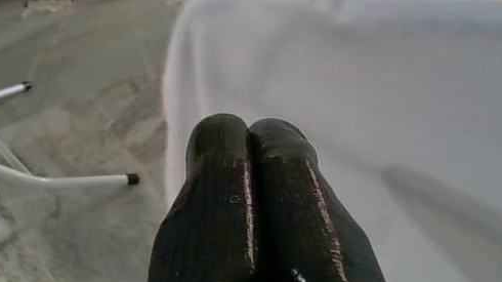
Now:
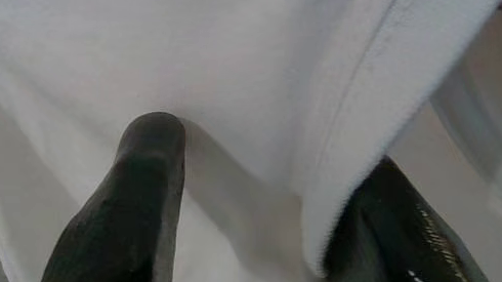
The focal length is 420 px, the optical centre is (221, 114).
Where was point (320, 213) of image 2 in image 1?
out of view
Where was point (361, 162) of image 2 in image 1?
out of view
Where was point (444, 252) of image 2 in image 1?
on the gripper
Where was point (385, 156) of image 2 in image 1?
on the gripper
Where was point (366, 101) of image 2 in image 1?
out of view
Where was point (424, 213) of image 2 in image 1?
on the gripper
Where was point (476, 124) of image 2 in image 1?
out of view
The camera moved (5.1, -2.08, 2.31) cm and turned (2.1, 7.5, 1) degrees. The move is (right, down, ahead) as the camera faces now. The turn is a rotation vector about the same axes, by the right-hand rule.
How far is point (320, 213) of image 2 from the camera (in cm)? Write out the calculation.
Same point in image 1: out of view, so can't triangulate
Depth by eye ≈ 7.2 cm
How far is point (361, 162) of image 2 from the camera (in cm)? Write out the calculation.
Same point in image 1: out of view, so can't triangulate
Depth by eye ≈ 6.5 cm
